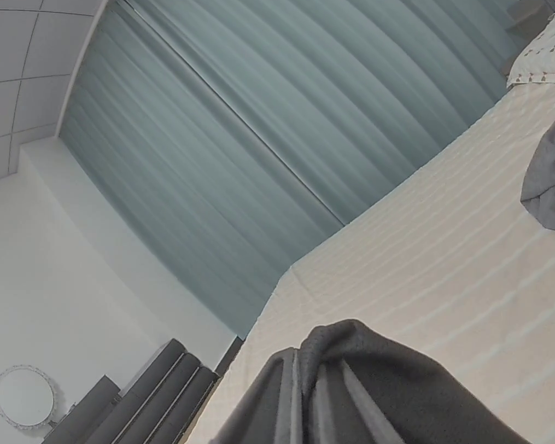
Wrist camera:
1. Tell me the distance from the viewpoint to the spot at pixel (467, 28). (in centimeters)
112 cm
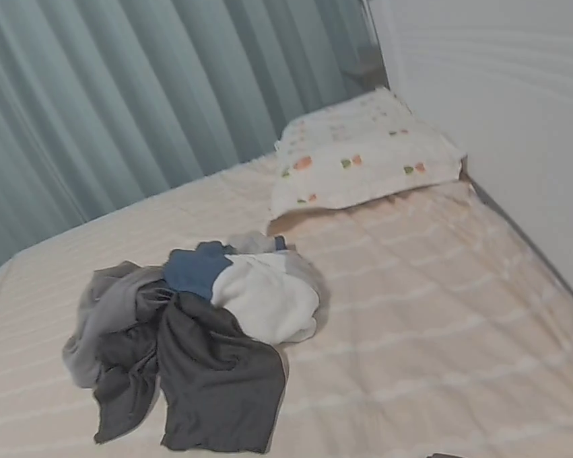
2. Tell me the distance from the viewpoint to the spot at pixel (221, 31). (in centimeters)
142 cm
